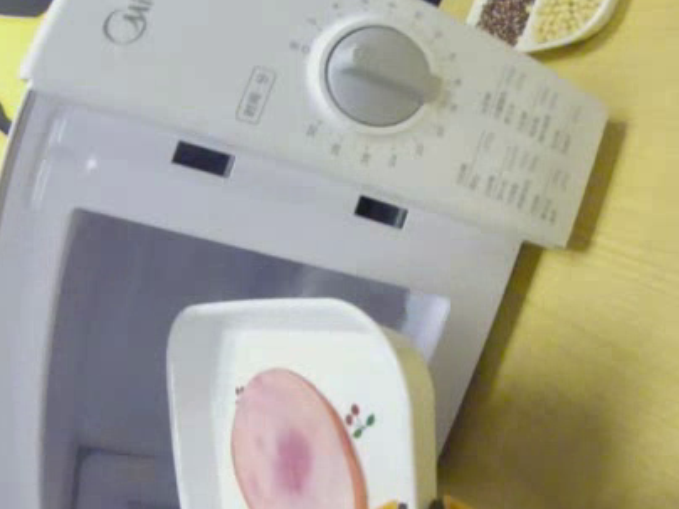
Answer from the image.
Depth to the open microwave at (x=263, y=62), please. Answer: Approximately 0.169m.
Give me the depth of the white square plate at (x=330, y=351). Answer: Approximately 0.183m.
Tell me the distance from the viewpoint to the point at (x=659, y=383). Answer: Approximately 0.180m.
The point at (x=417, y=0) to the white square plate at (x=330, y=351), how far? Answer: Approximately 0.151m.
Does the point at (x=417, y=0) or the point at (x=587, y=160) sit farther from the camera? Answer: The point at (x=587, y=160).
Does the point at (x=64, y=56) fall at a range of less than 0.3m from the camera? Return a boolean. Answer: True
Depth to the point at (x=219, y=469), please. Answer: Approximately 0.232m.
